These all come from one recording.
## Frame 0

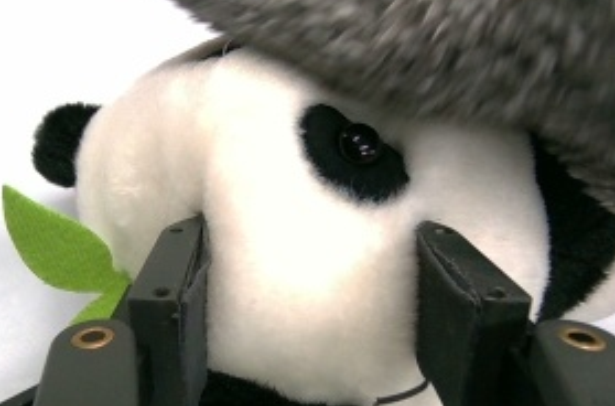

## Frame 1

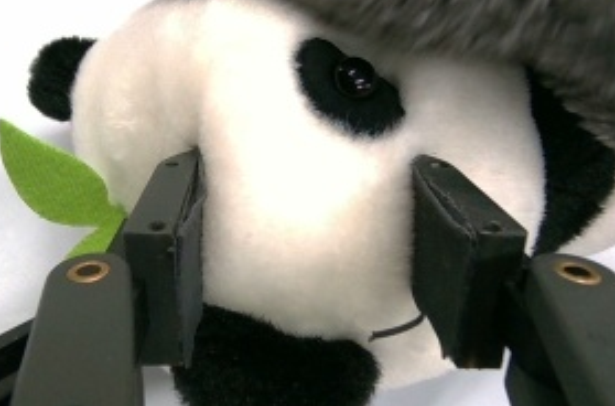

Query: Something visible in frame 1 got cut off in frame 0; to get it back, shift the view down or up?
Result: down
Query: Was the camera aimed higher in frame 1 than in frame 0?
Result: no
